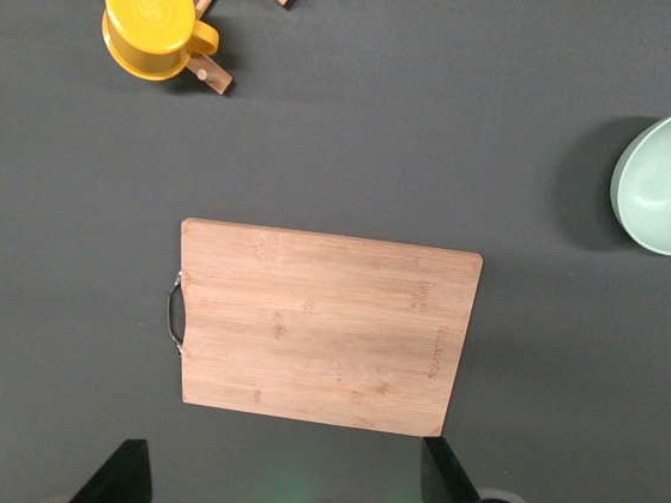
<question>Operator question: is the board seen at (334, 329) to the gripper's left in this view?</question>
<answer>Nope.</answer>
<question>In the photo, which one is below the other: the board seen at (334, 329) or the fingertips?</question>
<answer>The fingertips.</answer>
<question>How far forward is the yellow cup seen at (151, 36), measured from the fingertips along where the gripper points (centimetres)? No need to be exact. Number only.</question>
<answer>22</answer>
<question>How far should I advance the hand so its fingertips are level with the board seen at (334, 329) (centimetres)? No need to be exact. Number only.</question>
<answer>38</answer>
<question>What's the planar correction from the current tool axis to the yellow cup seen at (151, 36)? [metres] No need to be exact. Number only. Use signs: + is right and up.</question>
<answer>(-0.12, 0.24)</answer>
